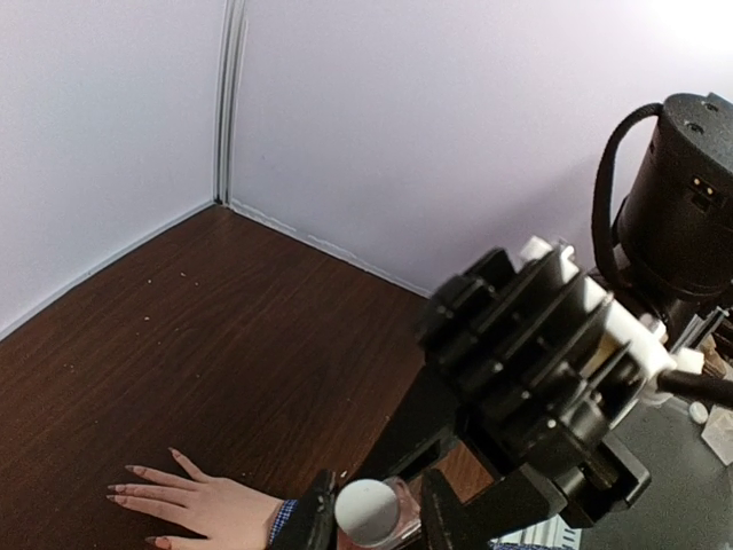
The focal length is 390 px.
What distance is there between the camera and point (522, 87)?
494mm

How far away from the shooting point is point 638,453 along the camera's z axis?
490 mm

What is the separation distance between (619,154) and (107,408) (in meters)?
0.78

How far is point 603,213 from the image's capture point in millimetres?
135

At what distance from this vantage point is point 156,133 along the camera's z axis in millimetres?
588

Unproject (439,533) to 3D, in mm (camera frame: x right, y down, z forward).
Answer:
(12, 49, 65)

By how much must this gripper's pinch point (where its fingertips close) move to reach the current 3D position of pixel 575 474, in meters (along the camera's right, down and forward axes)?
(0.059, 0.004, 0.004)

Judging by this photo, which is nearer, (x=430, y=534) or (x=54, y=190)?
(x=430, y=534)

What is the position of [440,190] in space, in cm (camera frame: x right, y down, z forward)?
(10.7, -16.1, 63.3)

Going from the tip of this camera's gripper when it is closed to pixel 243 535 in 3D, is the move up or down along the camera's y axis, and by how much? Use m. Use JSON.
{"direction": "down", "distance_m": 0.182}

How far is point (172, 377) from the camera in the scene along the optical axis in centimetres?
44.3

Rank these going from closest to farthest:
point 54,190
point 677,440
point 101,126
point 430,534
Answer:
point 430,534 < point 54,190 < point 101,126 < point 677,440

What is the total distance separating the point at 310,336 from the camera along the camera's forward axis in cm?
55.9

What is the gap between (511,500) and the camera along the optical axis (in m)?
0.10

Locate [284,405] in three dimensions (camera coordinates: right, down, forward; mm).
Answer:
(-115, 148, 457)

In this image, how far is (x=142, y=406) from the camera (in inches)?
15.70

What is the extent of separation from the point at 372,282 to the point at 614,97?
0.51 m

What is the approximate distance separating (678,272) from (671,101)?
6.1 cm

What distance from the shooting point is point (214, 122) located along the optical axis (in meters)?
0.72

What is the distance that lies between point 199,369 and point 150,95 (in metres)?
0.47

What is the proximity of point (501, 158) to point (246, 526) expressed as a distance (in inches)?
23.33

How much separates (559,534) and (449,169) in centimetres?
56.1

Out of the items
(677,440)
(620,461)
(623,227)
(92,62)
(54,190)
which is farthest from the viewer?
(677,440)

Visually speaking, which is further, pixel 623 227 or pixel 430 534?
pixel 623 227

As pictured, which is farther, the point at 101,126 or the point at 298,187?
the point at 298,187

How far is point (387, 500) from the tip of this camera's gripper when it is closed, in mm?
11

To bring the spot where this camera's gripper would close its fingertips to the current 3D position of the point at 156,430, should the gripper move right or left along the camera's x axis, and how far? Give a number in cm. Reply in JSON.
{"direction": "left", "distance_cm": 26.0}
